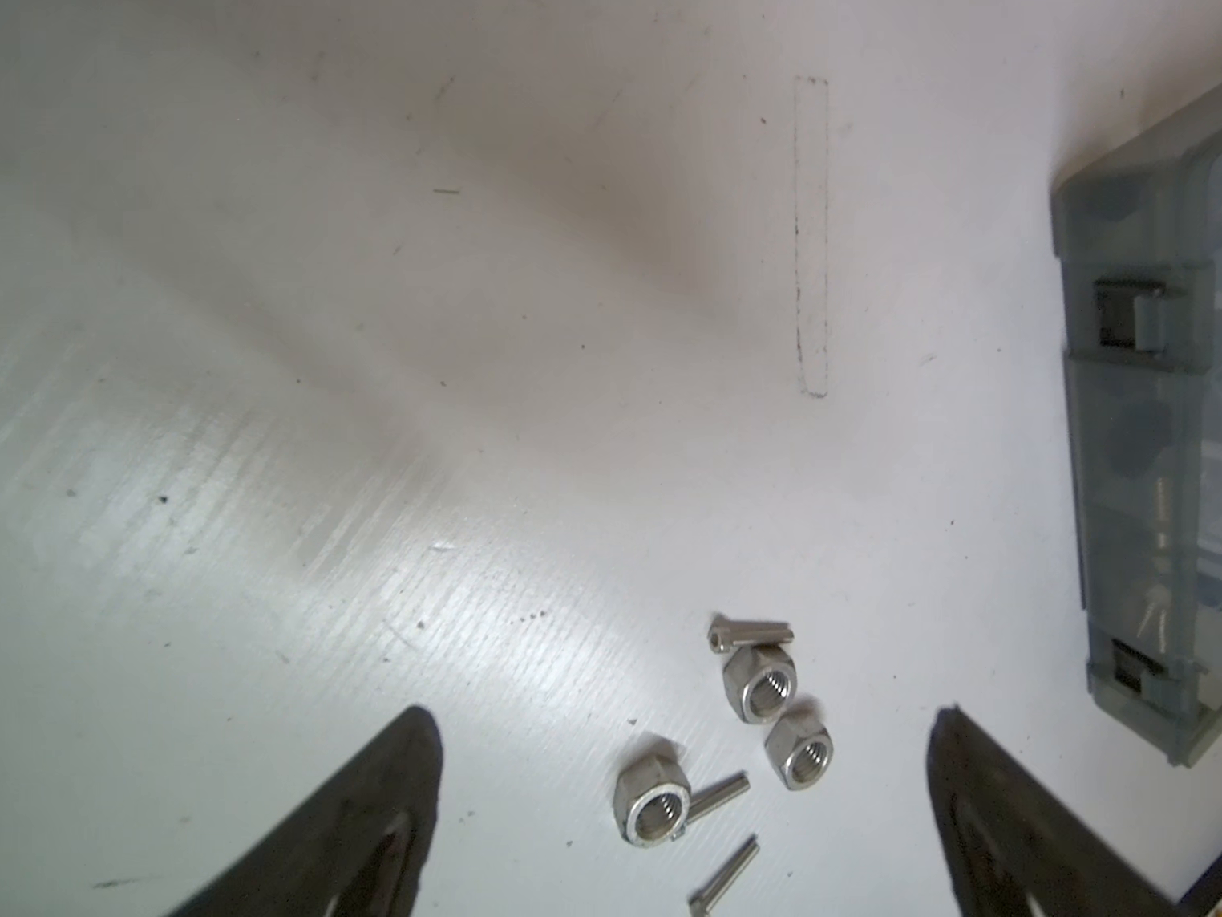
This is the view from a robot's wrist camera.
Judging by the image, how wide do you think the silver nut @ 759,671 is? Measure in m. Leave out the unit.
0.027

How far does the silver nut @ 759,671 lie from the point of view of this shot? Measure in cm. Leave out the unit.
18.5

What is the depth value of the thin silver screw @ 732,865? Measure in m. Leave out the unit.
0.217

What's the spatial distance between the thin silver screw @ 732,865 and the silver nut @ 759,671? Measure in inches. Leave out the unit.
3.6

